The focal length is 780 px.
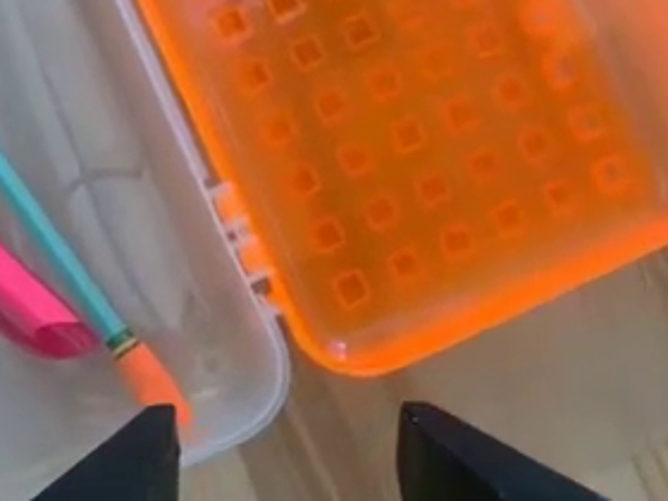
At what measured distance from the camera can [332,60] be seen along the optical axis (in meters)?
0.24

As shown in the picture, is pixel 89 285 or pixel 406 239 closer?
pixel 89 285

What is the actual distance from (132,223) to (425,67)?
0.324 feet

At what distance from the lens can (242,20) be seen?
0.764 feet

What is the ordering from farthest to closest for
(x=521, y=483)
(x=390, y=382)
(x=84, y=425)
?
1. (x=390, y=382)
2. (x=84, y=425)
3. (x=521, y=483)

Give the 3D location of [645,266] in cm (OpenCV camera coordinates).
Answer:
(9.1, 0.5, 24.6)

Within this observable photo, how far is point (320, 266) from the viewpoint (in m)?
0.23

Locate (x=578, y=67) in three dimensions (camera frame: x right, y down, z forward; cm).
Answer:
(7.2, -5.4, 24.9)

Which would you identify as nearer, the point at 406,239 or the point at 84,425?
the point at 84,425

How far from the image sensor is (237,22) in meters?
0.23

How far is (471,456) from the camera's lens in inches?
3.45

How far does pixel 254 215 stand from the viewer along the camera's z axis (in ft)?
0.73

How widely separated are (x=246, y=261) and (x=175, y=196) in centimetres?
4.0

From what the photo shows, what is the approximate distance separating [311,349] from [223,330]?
0.03 metres

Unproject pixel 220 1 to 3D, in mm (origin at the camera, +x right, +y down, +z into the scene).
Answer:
(-35, -74, 233)

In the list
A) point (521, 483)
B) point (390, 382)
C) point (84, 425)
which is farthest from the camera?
point (390, 382)

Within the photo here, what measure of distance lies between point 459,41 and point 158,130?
94mm

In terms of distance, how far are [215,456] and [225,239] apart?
0.208ft

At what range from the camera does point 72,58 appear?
22.2cm

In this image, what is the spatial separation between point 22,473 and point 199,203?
0.09m

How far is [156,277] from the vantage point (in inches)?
8.49

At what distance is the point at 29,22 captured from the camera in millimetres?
221

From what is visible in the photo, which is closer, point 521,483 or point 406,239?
point 521,483
